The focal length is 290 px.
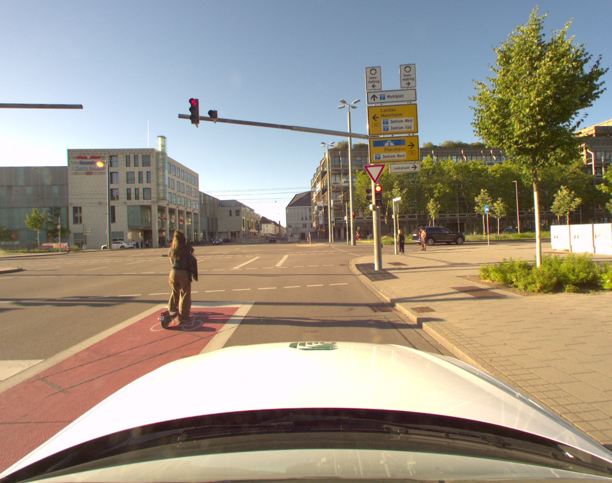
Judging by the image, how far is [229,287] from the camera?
8.31 m

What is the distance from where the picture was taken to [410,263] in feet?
42.2

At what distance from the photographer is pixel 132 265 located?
1589cm

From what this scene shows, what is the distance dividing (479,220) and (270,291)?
242ft

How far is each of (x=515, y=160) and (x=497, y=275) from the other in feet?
9.75

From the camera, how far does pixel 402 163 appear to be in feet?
36.5

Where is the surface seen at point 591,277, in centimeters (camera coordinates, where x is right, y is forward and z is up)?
(655, 661, -81)

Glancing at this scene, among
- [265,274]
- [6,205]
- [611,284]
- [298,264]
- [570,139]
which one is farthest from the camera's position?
[6,205]

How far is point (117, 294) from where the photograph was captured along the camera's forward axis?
7766 millimetres

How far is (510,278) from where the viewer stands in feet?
22.4

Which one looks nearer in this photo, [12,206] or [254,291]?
[254,291]

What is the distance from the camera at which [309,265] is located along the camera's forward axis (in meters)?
13.2

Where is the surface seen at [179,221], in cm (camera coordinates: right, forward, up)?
(-3207, 7381, 503)

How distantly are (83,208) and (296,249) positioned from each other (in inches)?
2271

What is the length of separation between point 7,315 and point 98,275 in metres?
6.52

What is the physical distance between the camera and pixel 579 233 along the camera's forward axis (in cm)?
1460

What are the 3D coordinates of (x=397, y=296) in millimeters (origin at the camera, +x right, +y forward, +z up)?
(2066, 6572, -1221)

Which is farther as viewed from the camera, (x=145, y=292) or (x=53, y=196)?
(x=53, y=196)

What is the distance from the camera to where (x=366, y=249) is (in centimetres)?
2365

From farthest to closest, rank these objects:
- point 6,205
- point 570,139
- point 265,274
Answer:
1. point 6,205
2. point 265,274
3. point 570,139

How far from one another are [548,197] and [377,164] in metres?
68.6

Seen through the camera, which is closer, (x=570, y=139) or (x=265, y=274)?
(x=570, y=139)

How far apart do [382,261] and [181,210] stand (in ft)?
242
